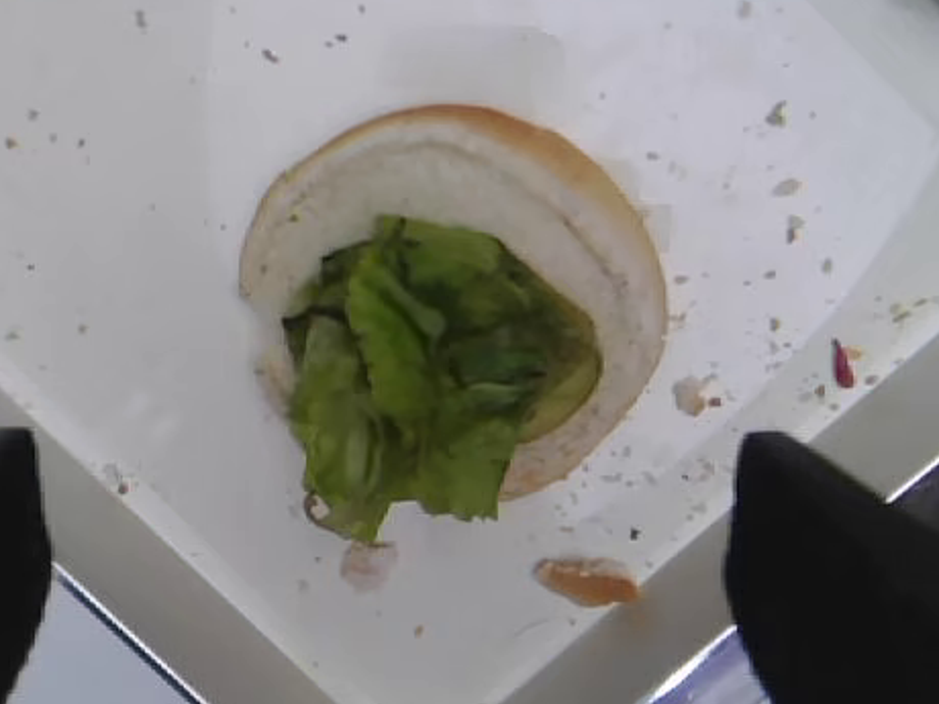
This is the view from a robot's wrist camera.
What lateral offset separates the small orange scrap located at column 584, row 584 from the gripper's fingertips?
right by 47 mm
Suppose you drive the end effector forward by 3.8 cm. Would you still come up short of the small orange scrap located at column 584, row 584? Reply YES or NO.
YES
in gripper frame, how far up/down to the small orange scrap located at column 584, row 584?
down by 91 mm
